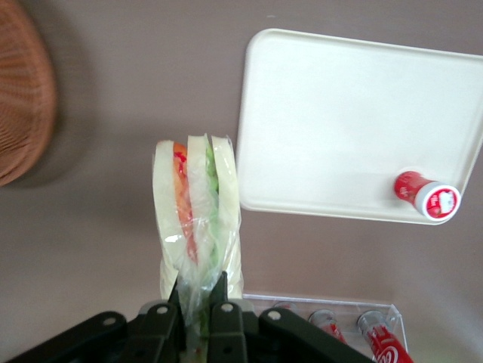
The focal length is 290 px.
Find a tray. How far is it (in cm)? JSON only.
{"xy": [339, 113], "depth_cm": 44.2}
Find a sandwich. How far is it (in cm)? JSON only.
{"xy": [198, 212], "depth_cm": 15.4}
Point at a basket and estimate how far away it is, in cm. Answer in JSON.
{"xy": [23, 99], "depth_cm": 41.0}
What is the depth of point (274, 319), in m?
0.107
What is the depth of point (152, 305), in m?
0.119
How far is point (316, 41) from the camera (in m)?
0.410
